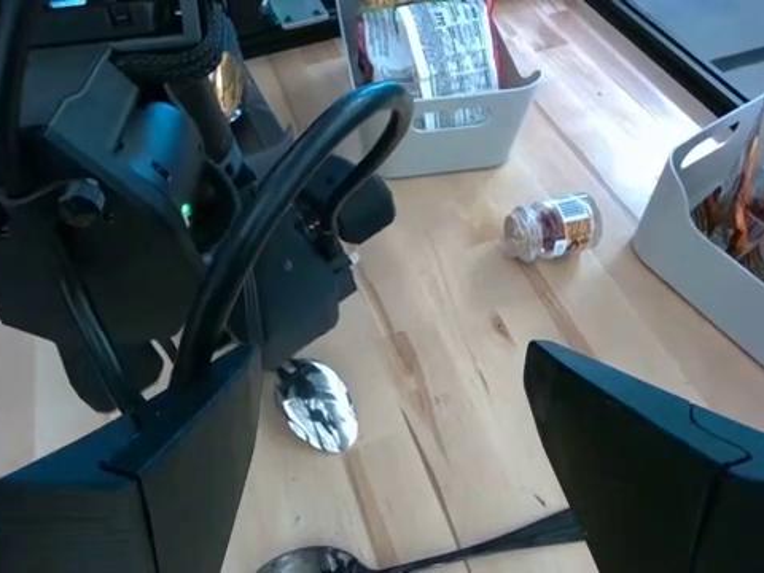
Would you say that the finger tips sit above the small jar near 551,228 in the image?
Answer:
No.
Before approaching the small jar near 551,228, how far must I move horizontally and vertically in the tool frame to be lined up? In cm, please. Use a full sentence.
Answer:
Aligning the claw with the small jar near 551,228 in the tool frame takes 12.1 cm right and 3.2 cm down.
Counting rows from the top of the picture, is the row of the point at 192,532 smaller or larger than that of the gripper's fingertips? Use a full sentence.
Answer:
The row number is larger for the point at 192,532.
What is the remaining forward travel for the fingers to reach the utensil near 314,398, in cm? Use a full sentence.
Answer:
For the fingertips to be even with the utensil near 314,398, the arm must advance 16.5 cm.
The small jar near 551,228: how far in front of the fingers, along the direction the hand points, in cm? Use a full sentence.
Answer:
The along-axis distance from the fingertips to the small jar near 551,228 works out to 24.5 cm.
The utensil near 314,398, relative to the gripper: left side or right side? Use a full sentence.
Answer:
To line up with the utensil near 314,398, the gripper must shift left.
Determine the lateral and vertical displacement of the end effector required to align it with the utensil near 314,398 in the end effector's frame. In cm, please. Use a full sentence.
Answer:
The alignment correction needed for the utensil near 314,398 in the end effector's frame is 3.5 cm left and 11.4 cm down.
